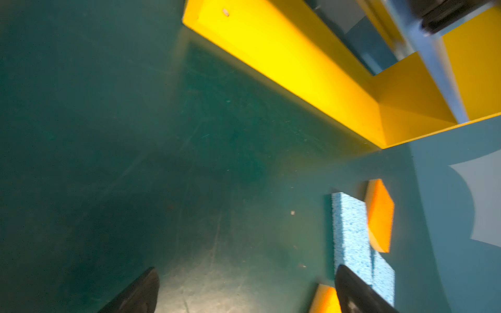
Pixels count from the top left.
Operator: Mirror this picture across its vertical midline: is the orange sponge at (x=380, y=203) now right or left of centre?
Robot: left
Operator: Suppose the right side of the image were blacked out. Would the light blue sponge at (x=352, y=246) be hidden?
Robot: yes
